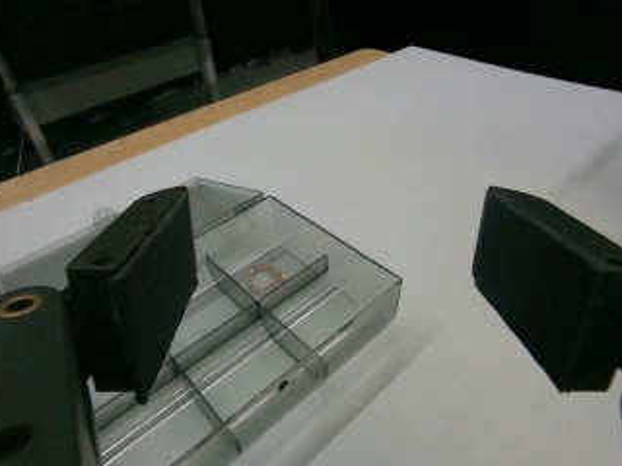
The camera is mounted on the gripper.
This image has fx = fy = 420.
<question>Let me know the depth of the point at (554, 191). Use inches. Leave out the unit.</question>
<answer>15.0</answer>
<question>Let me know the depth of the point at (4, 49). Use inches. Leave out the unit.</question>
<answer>53.0</answer>
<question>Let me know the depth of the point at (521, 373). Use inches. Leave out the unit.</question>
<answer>9.6</answer>
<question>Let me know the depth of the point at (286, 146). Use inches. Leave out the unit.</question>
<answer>18.3</answer>
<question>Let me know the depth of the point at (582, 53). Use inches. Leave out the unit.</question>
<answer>28.2</answer>
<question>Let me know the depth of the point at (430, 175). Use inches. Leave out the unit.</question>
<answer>16.1</answer>
